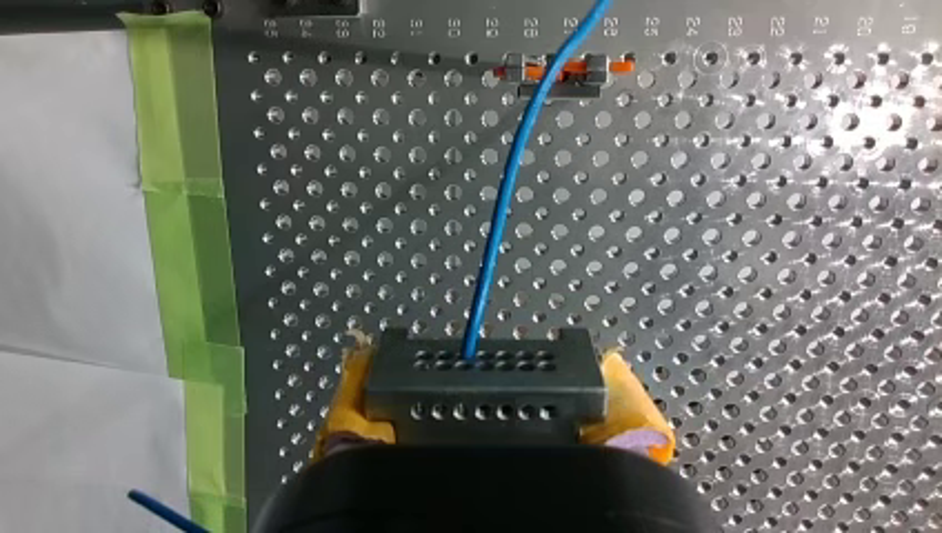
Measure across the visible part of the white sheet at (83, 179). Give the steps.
Real size ≈ 20.2 cm
Edge pixels: (83, 34), (83, 360)
Apparent size = 360 - 34 = 326 px
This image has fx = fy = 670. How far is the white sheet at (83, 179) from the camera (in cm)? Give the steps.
Depth = focal length × real size / apparent size = 670 × 20.2 / 326 = 41.5 cm
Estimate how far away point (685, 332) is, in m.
0.374
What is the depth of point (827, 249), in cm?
35.2
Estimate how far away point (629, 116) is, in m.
0.348
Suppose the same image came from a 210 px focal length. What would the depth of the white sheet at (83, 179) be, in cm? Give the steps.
Depth = focal length × real size / apparent size = 210 × 20.2 / 326 = 13.0 cm
